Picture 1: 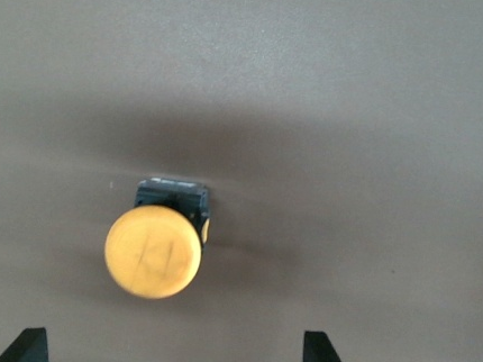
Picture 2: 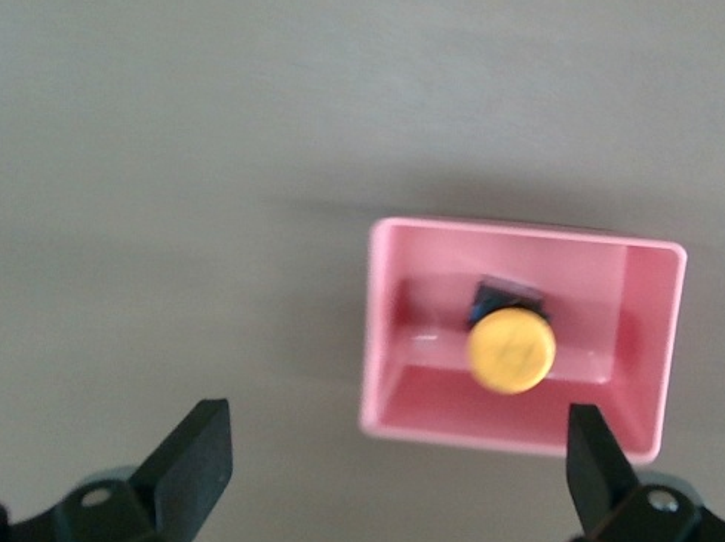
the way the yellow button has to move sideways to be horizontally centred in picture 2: left.
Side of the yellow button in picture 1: left.
